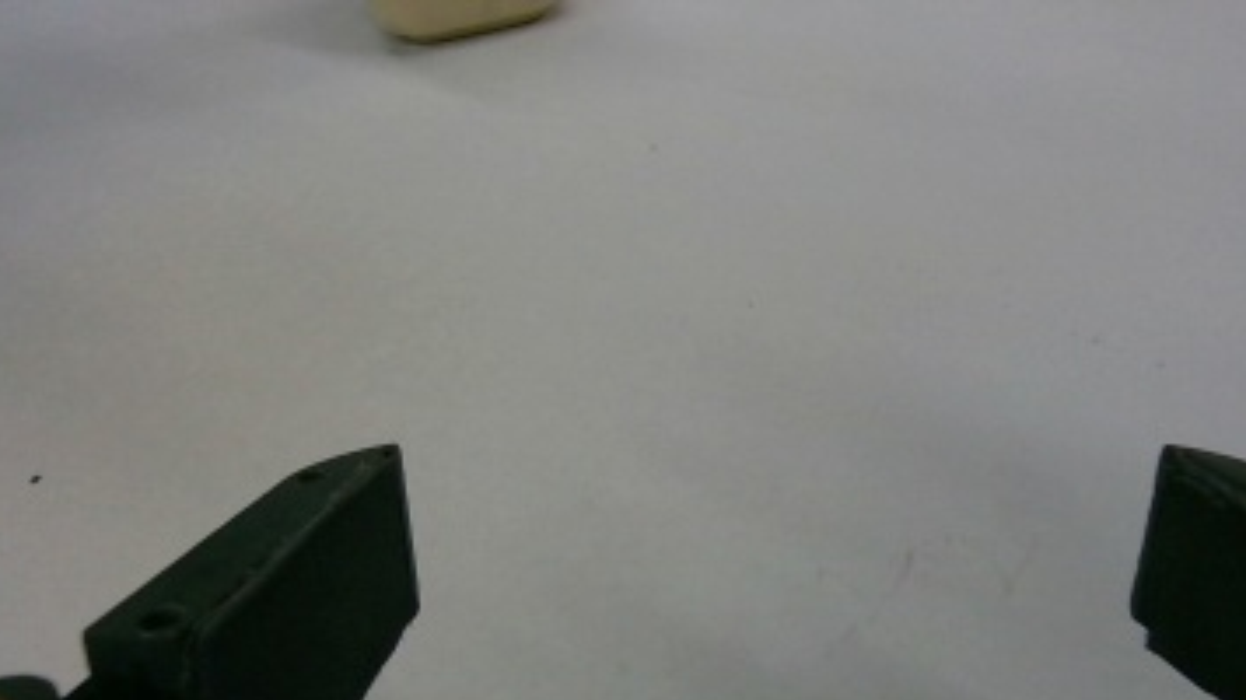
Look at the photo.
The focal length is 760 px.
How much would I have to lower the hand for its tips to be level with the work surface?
4 centimetres
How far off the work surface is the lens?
13 centimetres
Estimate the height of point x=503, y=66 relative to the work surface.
0 centimetres
